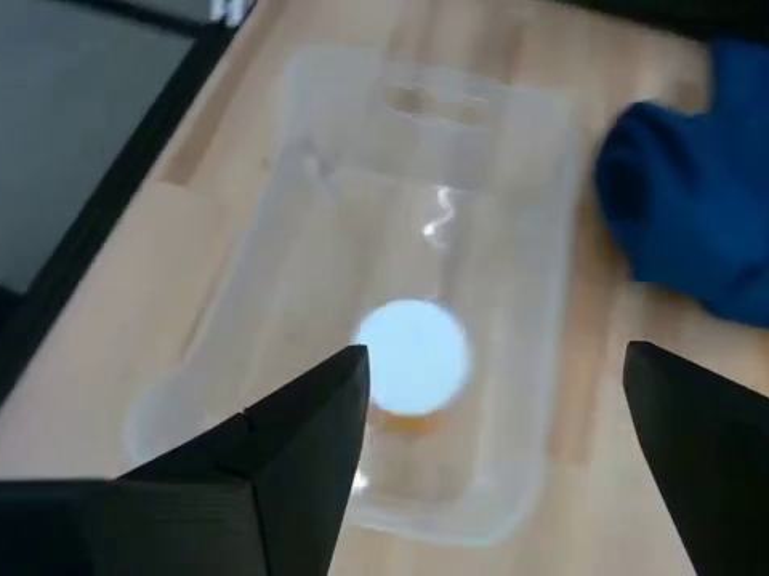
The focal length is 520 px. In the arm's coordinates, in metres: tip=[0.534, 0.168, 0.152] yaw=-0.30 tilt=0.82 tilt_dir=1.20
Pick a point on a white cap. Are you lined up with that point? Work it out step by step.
White cap: at (410, 362)
Spot straight below the gripper: (460, 472)
Error right in the image ≈ -0.024 m
Error up in the image ≈ 0.033 m
Image right, in the arm's axes = (cos(yaw), sin(yaw)) = (cos(-0.30), sin(-0.30)) = (0.955, -0.296)
Image up, in the arm's axes = (-sin(yaw), cos(yaw)) = (0.296, 0.955)
Move = error right × image right + error up × image up = -0.024 × (0.955, -0.296) + 0.033 × (0.296, 0.955) = (-0.013, 0.039) m
Goal = tip + move = (0.534, 0.168) + (-0.013, 0.039) = (0.521, 0.207) m
Distance to move = √((-0.013)² + 0.039²) = 0.041 m
Lined up (within 0.02 m)? 0.041 ≥ 0.02, so no
